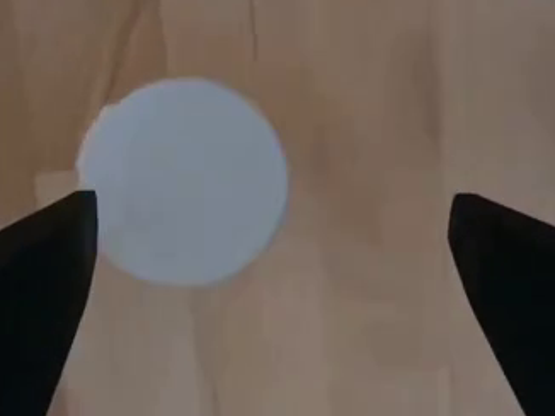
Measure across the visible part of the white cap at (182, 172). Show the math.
Physical span ≈ 4.5 cm
Edges: (153, 84), (218, 279)
Apparent span = sqrt((218 - 153)^2 + (279 - 84)^2) = 206 px
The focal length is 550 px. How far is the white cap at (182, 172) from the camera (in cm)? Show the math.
Depth = focal length * physical span / apparent span = 550 * 4.5 / 206 = 12.0 cm
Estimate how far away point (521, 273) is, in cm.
8.5
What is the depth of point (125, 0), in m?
0.18
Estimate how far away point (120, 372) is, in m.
0.19
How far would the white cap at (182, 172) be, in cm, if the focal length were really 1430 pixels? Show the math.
Depth = focal length * physical span / apparent span = 1430 * 4.5 / 206 = 31.2 cm
